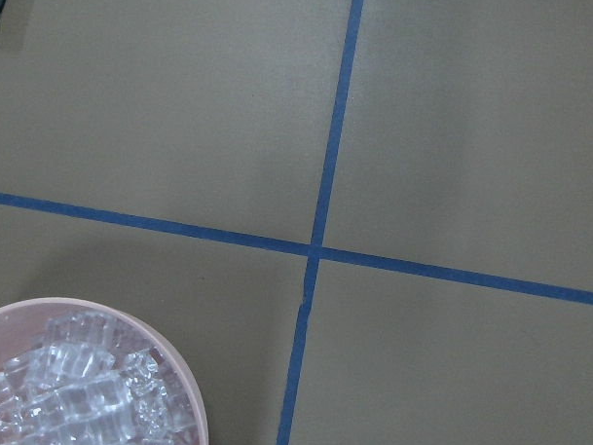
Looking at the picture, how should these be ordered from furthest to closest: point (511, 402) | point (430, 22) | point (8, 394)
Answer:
point (430, 22) → point (511, 402) → point (8, 394)

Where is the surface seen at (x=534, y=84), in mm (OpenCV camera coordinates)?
(205, -119, 389)

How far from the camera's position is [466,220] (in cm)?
37.9

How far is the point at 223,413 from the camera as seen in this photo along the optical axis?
0.370 meters

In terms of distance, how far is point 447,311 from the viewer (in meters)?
0.372

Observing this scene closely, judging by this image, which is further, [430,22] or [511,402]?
[430,22]

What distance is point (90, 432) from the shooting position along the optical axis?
0.316 metres

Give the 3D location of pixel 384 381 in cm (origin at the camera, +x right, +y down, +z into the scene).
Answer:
(7.1, 12.9, 36.8)

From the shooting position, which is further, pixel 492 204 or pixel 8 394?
pixel 492 204

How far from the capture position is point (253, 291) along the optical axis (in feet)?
1.246

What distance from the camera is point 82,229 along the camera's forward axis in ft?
1.283

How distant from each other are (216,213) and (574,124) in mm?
315

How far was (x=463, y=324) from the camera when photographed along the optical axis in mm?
370

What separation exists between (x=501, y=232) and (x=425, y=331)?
0.105 m

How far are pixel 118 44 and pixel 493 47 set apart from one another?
335mm

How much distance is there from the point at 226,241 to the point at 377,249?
0.128m

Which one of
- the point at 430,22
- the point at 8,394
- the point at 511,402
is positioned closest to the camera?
the point at 8,394

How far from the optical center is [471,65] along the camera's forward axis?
393mm

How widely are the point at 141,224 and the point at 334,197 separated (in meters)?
0.168

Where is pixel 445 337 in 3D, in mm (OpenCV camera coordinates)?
(122, 94, 370)

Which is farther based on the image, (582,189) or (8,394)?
(582,189)

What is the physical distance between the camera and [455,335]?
0.370 meters

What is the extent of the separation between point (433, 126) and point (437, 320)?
165 mm
